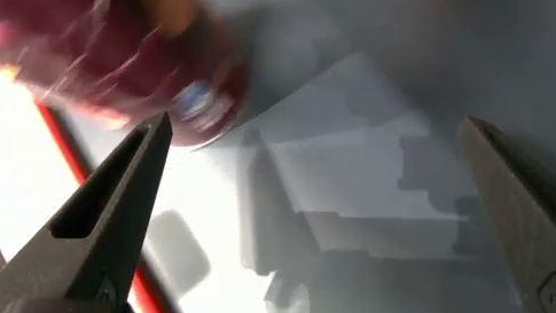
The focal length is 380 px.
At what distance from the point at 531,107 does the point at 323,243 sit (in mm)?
114

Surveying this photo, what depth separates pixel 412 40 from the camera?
7.11 inches

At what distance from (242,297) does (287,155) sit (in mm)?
68

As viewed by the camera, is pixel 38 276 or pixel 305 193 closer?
pixel 38 276

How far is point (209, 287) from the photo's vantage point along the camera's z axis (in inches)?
6.94

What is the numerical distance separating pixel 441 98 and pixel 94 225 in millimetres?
153

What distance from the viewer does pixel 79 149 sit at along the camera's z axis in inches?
8.29

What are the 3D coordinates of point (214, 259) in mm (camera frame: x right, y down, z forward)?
(-29, 48, 178)

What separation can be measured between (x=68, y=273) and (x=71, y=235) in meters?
0.014

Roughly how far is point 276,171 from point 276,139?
0.62 inches

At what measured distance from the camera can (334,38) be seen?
188 mm

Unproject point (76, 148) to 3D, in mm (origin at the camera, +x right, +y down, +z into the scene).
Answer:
(-112, -5, 211)

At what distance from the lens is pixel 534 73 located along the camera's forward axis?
169mm

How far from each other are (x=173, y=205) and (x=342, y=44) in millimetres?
118

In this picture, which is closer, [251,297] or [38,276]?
[38,276]

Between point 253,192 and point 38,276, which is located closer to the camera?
point 38,276

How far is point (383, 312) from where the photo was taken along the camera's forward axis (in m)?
0.158

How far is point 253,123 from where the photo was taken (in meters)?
0.187

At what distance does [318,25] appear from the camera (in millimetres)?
190

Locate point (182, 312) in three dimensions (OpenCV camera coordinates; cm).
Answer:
(-4.3, 7.1, 17.7)

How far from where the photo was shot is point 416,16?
0.601 ft
